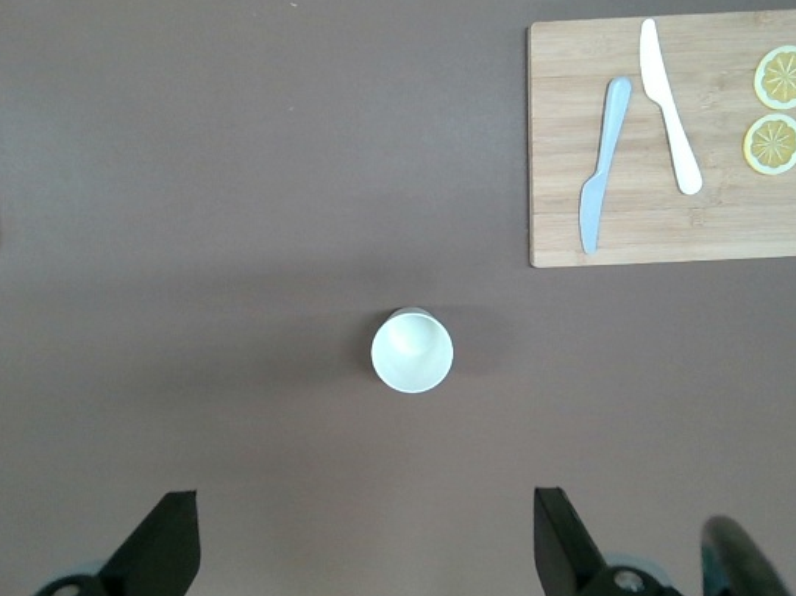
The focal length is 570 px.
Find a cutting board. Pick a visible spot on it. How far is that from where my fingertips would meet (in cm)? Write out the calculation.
Where the fingertips would meet: pixel (366, 498), depth ≈ 16.4 cm
Cutting board: pixel (693, 215), depth ≈ 58.3 cm
Forward = object depth - fingertip depth = 58.3 - 16.4 = 41.9 cm
Right of the fingertips ≈ 30.9 cm
Down from the fingertips ≈ -13.7 cm
Total distance = sqrt(forward^2 + right^2 + down^2) = sqrt(41.9^2 + 30.9^2 + (-13.7)^2) = 53.8 cm
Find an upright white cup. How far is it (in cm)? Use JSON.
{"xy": [412, 352], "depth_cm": 59.3}
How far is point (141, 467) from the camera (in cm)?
63.9
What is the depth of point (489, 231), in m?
0.596
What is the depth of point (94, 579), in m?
0.106
